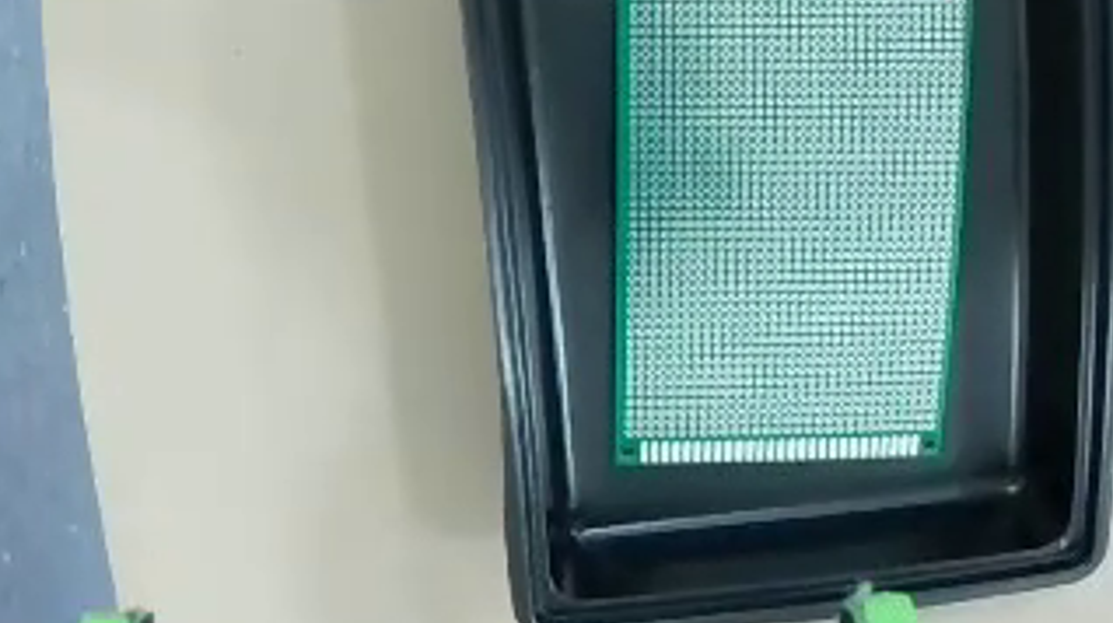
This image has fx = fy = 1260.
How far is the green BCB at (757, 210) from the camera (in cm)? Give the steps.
True size ≈ 8.0 cm
Opposite edges: (617, 210), (964, 210)
Size in pixels = 964 - 617 = 347 px
Distance = focal length * true size / size in pixels = 1260 * 8.0 / 347 = 29.0 cm
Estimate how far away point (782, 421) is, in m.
0.291
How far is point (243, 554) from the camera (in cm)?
30.8
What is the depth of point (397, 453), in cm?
29.9
